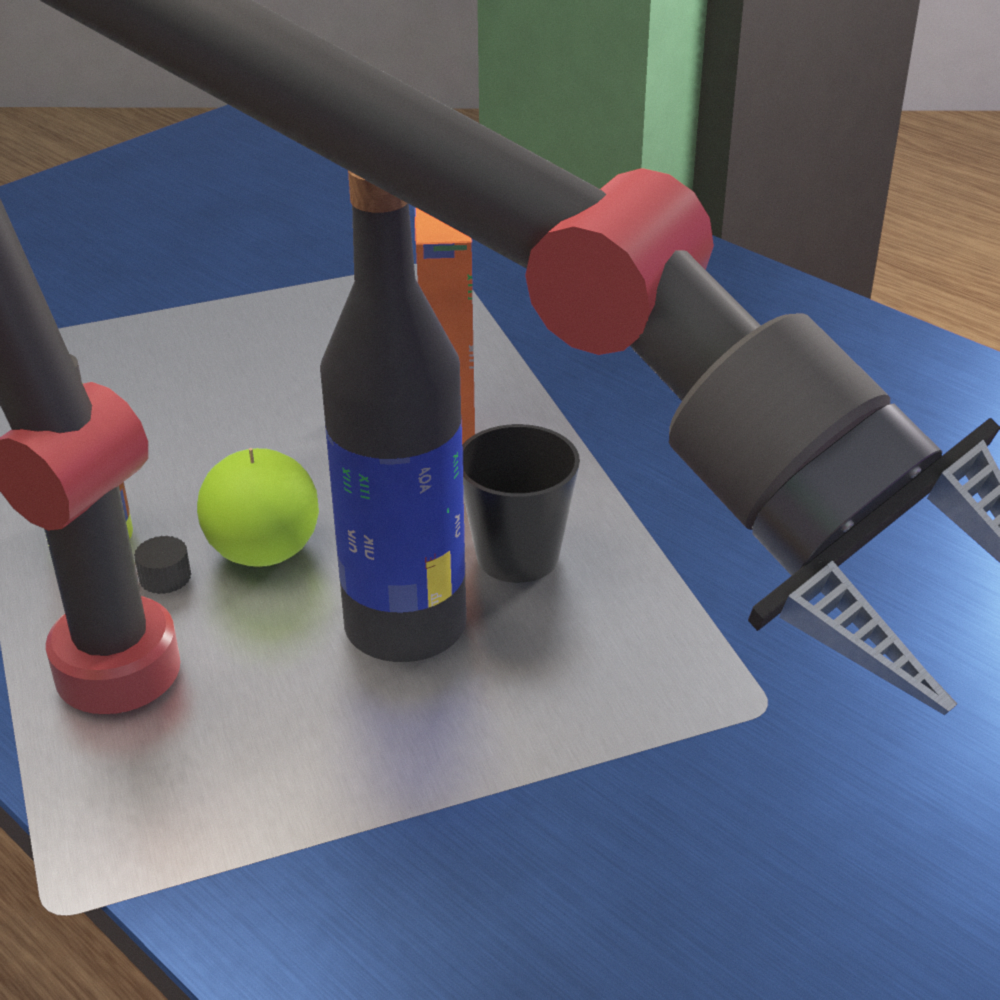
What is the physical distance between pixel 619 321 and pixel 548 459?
36.6 centimetres

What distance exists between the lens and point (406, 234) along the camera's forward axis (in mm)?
754

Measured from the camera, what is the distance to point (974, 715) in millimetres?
855

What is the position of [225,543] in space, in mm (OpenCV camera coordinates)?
(-171, 27, 929)

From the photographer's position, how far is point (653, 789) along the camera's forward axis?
0.81 m

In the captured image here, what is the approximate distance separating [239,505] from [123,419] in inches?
5.76

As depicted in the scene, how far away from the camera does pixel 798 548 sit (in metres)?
0.55

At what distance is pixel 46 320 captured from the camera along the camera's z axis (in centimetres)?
74.7

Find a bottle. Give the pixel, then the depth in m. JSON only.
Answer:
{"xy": [394, 447], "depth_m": 0.796}

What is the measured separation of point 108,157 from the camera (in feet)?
4.80

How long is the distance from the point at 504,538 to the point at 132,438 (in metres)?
0.24

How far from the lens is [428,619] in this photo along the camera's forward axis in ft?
2.88

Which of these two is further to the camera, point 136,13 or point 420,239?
point 420,239

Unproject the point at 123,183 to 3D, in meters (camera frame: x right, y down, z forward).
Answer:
(-0.358, -0.301, 1.416)

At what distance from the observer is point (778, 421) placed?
21.47 inches

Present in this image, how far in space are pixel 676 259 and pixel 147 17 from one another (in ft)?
0.78

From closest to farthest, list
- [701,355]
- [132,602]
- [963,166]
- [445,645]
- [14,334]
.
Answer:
[701,355] < [14,334] < [132,602] < [445,645] < [963,166]

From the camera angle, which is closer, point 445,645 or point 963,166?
point 445,645
